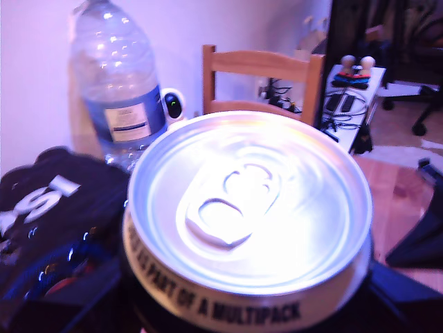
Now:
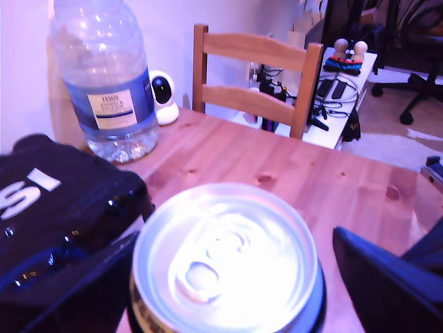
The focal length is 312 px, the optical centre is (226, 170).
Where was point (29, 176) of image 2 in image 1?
[52, 182]
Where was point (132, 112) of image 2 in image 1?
[145, 124]
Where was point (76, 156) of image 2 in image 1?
[94, 164]
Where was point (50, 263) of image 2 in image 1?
[69, 257]
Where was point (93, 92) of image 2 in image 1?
[109, 107]
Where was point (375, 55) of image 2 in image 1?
[383, 69]
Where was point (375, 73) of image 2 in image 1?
[385, 88]
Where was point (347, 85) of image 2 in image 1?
[355, 98]
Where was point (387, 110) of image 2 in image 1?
[399, 122]
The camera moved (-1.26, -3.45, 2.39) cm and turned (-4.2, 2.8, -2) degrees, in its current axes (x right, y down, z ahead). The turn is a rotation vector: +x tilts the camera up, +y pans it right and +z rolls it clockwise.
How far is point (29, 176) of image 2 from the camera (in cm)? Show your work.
Match in image 1: (52, 182)
Lens distortion: small
Without the rotation = (52, 182) rotated by (4.2, -2.8, 2) degrees = (31, 153)
Shift in y = 153 - 176 = -23 px
Pixels from centre = 153 - 170 = -17 px
Depth = (focal length · move down - pixels from centre · move ahead) / shift = (312 · (-3.45) - (-17) · 2.39) / (-23) = (-1076.4 - (-40.63)) / (-23) = -1035.77 / (-23) = 45.0 cm
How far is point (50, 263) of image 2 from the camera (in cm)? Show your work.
Match in image 1: (69, 257)
Lens distortion: small
Without the rotation = (69, 257) rotated by (4.2, -2.8, 2) degrees = (50, 229)
Shift in y = 229 - 263 = -34 px
Pixels from centre = 229 - 170 = 59 px
Depth = (focal length · move down - pixels from centre · move ahead) / shift = (312 · (-3.45) - 59 · 2.39) / (-34) = (-1076.4 - 141.01) / (-34) = -1217.41 / (-34) = 35.8 cm
